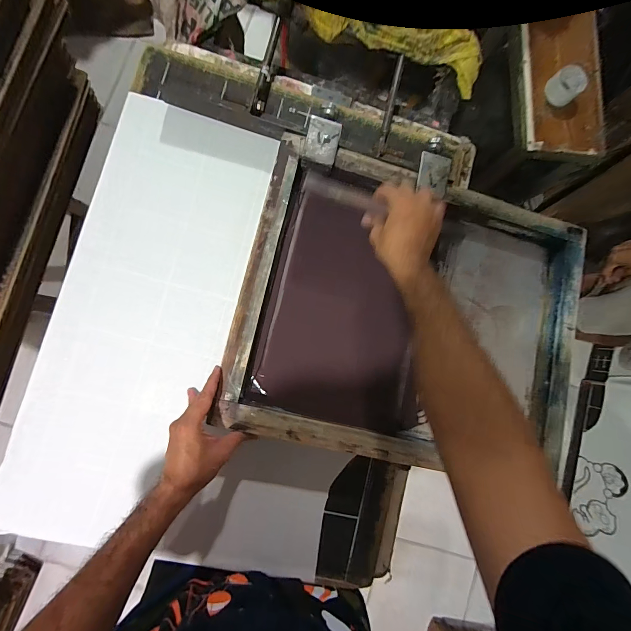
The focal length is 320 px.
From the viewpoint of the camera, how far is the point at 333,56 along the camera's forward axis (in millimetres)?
1405

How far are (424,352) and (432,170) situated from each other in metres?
0.349

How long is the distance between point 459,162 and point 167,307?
0.588 metres

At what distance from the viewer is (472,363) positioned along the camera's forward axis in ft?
1.035

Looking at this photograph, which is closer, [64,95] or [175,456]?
[175,456]

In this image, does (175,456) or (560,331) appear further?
(560,331)

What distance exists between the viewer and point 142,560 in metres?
0.350

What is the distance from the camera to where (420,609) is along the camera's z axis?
1.194m

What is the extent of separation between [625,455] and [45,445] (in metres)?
1.737

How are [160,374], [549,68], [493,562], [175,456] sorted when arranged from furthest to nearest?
[549,68]
[160,374]
[175,456]
[493,562]

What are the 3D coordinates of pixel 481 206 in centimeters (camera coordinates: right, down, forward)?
(28.9, -18.9, 55.0)

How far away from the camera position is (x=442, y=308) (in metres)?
0.359

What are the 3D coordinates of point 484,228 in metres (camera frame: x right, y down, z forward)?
(0.304, -0.156, 0.570)

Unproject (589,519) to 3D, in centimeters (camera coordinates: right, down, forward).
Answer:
(107.2, 79.9, 124.2)

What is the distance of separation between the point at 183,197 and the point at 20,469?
0.480 metres

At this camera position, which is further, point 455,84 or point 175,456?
point 455,84

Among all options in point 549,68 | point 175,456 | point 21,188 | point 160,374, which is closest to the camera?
point 175,456

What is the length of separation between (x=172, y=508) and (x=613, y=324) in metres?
1.054

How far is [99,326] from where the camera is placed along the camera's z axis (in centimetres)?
49.6

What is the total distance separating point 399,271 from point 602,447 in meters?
1.463

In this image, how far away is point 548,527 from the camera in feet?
0.739

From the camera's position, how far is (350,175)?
530 mm

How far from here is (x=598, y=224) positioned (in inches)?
49.36
